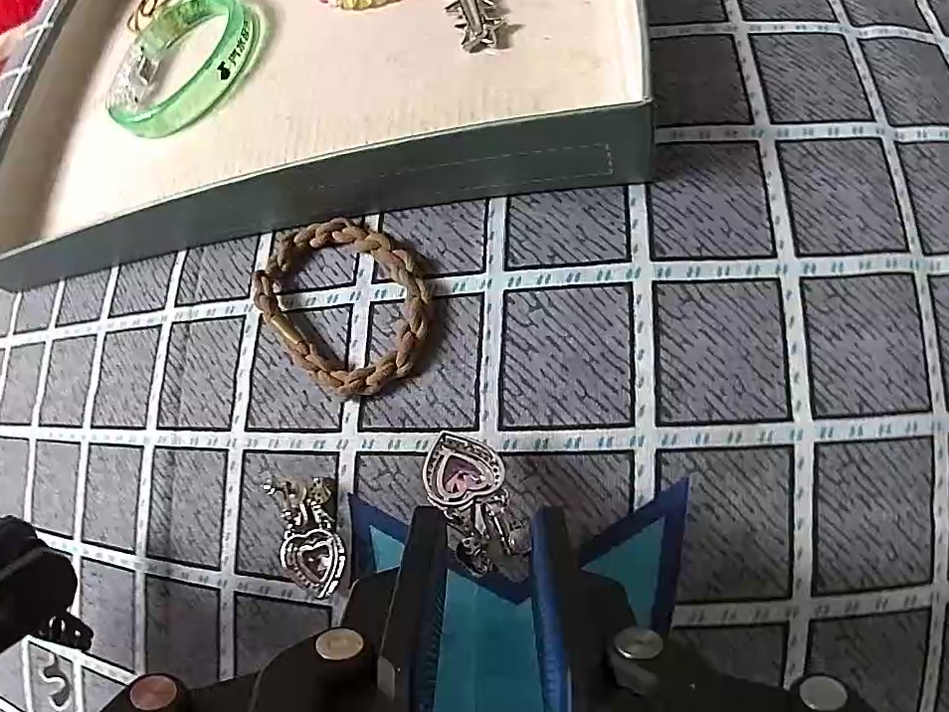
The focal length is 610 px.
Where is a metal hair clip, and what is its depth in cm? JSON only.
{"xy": [463, 474], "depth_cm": 14.7}
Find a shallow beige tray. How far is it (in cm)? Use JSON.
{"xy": [336, 84], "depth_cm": 19.5}
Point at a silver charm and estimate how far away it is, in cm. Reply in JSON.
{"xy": [308, 550], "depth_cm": 15.9}
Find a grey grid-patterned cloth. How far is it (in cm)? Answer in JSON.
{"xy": [944, 308], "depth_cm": 12.9}
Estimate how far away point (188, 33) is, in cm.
23.3
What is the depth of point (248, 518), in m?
0.169
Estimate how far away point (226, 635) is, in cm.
16.2
